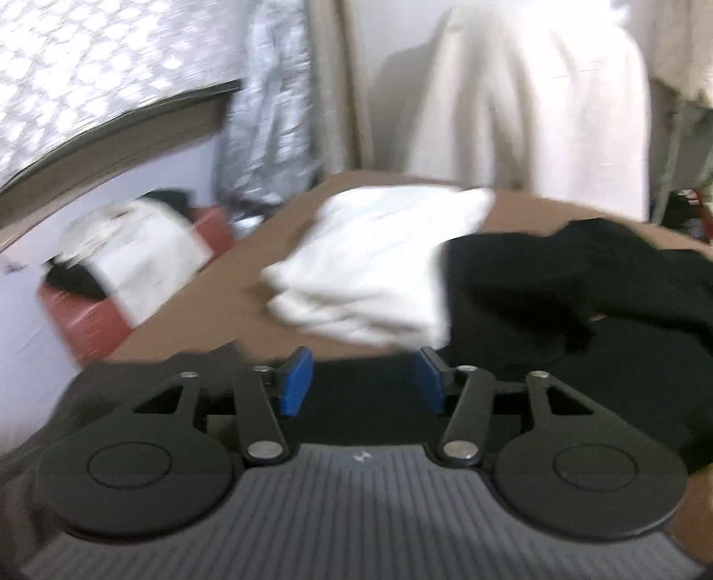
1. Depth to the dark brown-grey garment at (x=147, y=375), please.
0.380 m
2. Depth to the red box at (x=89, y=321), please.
0.418 m
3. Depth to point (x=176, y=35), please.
0.500 m
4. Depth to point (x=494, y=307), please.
0.418 m
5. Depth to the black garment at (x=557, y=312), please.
0.382 m
